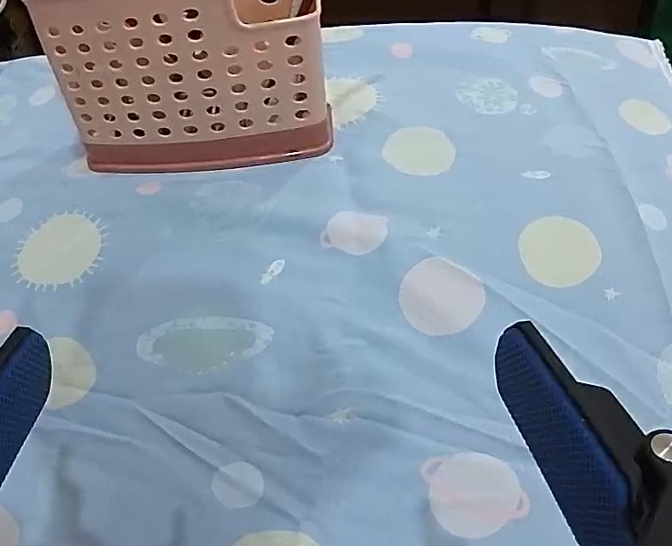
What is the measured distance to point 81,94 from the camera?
32.6cm

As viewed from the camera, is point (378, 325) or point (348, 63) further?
point (348, 63)

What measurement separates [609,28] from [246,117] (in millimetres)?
695

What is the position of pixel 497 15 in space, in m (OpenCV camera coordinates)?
(0.255, -0.379, 0.748)

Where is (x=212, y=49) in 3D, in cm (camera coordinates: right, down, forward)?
(-7.2, -13.2, 30.2)

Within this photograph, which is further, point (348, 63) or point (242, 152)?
point (348, 63)

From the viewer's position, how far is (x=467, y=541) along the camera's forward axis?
0.721ft

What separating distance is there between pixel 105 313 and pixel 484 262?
0.723 ft

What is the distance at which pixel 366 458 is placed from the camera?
247mm

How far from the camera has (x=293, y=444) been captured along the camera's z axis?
25.3cm

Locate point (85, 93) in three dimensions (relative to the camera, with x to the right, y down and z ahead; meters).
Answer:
(-0.166, -0.116, 0.326)

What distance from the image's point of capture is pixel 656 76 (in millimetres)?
428

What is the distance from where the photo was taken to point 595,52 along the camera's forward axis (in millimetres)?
446

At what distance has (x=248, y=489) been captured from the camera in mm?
239

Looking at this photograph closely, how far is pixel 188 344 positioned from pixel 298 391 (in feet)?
0.215

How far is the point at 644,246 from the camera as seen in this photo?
1.008 ft

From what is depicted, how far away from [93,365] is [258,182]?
0.159 meters

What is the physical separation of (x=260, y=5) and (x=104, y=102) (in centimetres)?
12.6

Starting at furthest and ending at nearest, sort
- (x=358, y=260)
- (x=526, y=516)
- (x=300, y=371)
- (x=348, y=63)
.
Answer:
1. (x=348, y=63)
2. (x=358, y=260)
3. (x=300, y=371)
4. (x=526, y=516)

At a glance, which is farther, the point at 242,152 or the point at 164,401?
the point at 242,152

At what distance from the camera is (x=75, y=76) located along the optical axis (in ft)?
1.033

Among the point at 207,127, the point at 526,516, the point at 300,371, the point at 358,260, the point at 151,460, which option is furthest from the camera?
the point at 207,127

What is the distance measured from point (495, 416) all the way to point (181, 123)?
0.859 ft
